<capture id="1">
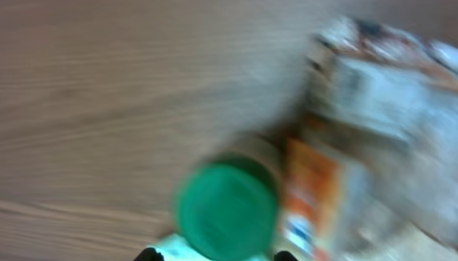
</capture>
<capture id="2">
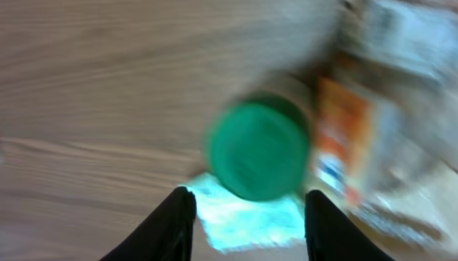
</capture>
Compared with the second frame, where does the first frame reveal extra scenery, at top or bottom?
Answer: top
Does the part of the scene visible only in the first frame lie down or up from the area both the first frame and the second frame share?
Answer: up
